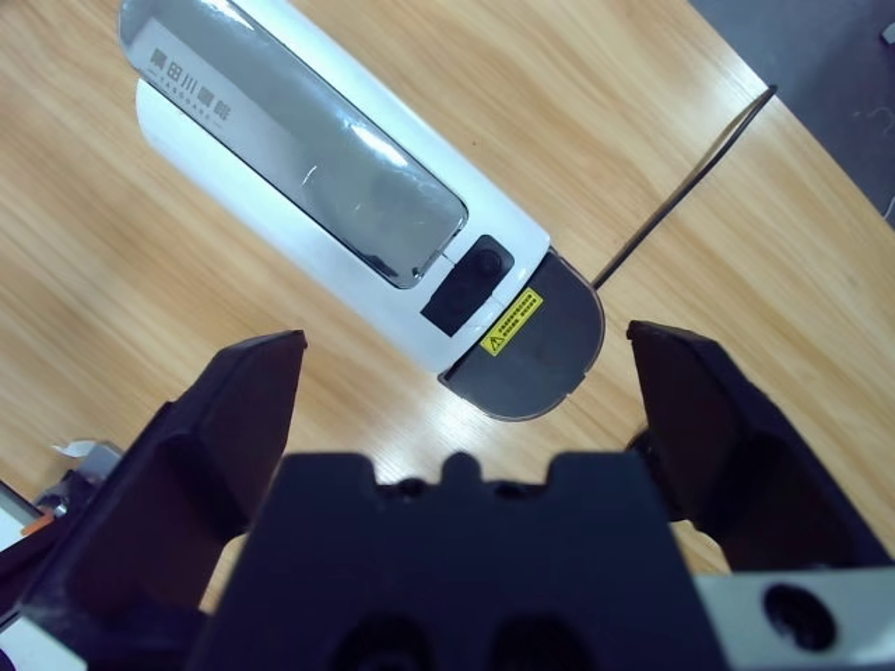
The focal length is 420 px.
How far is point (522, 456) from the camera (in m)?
0.435
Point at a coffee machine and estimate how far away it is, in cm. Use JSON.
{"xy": [351, 210], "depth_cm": 18.4}
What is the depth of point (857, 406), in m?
0.459
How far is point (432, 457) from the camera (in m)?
0.428
